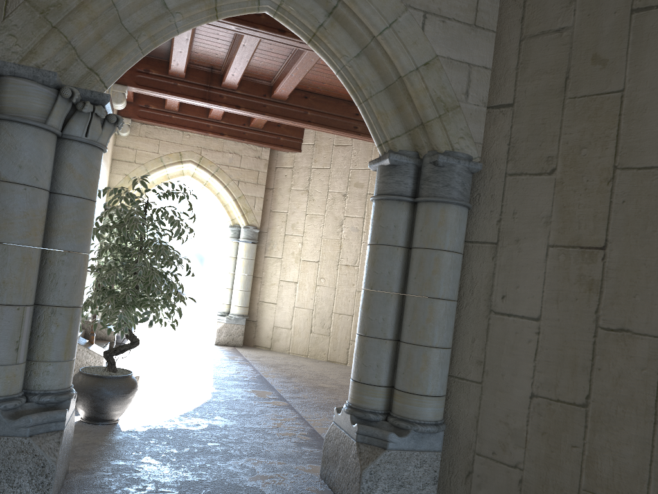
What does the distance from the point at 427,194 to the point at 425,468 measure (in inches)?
51.6

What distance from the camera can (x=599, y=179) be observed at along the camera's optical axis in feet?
8.09

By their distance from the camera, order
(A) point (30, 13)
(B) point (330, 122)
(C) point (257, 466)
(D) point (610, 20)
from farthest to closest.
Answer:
(B) point (330, 122)
(C) point (257, 466)
(D) point (610, 20)
(A) point (30, 13)

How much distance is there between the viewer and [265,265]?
850 cm

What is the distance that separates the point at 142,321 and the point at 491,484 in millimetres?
2182

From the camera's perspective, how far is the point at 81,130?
2.37m

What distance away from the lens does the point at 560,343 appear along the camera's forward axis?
2.51 meters

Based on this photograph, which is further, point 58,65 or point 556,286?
point 556,286

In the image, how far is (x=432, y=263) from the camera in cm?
272

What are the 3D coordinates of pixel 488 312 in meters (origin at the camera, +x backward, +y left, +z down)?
(-2.76, -0.77, 0.19)

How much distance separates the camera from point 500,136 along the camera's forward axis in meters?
2.81

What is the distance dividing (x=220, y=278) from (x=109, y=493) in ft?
24.8

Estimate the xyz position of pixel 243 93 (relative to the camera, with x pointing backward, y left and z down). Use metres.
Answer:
(-6.62, 0.99, -2.09)

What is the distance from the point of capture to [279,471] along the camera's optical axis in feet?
10.3

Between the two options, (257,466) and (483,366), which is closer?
(483,366)

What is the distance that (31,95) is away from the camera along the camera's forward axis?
7.17ft

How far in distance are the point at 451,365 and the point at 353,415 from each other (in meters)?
0.55

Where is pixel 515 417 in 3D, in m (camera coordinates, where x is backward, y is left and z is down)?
(-2.62, -0.85, 0.66)

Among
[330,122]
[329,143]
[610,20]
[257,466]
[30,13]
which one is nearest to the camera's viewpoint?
[30,13]

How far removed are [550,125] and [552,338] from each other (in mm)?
981

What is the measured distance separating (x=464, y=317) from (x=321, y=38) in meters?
1.53

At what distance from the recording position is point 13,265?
217cm

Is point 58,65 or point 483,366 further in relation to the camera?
point 483,366
